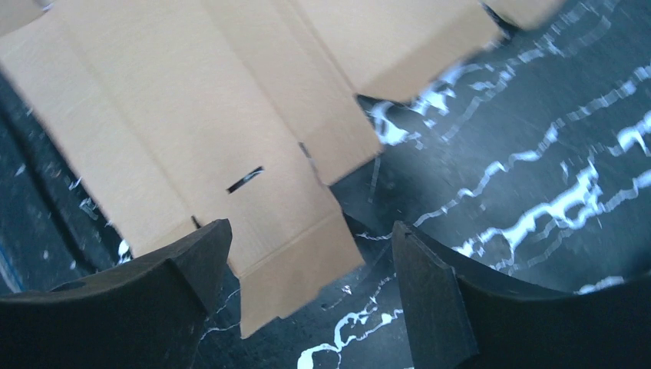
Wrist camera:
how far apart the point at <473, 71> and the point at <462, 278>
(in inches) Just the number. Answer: 6.4
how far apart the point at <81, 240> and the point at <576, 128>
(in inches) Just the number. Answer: 14.7
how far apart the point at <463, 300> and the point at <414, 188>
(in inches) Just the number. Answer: 5.7
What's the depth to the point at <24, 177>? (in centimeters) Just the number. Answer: 28.9
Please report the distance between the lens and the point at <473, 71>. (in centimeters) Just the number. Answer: 20.0
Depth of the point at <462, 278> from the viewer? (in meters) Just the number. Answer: 0.079
